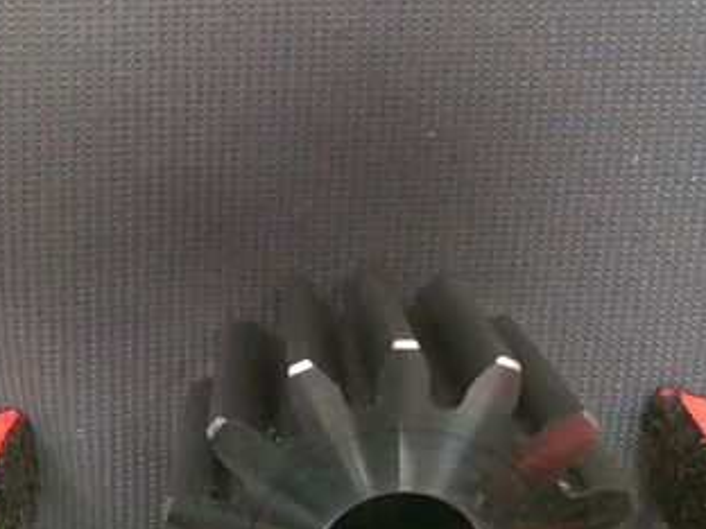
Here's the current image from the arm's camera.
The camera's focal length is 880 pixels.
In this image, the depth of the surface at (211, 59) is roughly 8.6 cm.
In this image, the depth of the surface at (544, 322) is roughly 9.8 cm.
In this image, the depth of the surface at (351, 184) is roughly 9.1 cm.
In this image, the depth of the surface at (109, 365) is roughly 9.4 cm.
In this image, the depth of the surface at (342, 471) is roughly 7.6 cm.
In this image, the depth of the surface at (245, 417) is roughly 7.6 cm.
